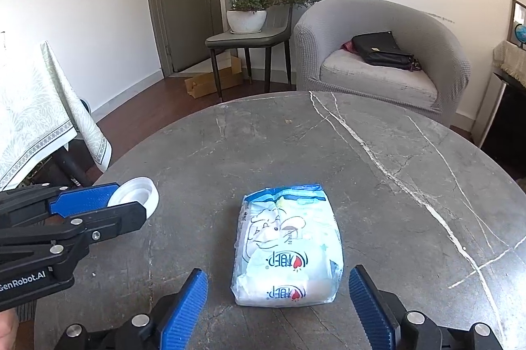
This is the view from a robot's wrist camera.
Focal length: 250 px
### Would you mind estimating how wide the blue-and-white tissue pack is? (Unit: cm)
About 5.9 centimeters

### checking depth order, the blue-and-white tissue pack or the grey marble table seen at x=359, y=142 nearer the camera?
The blue-and-white tissue pack

### What's the distance to the lid from the camera position? (Unit: cm)
About 16.1 centimeters

### For the log: distance between the grey marble table and the blue-and-white tissue pack seen at x=288, y=247? (Unit: cm)
About 15.0 centimeters

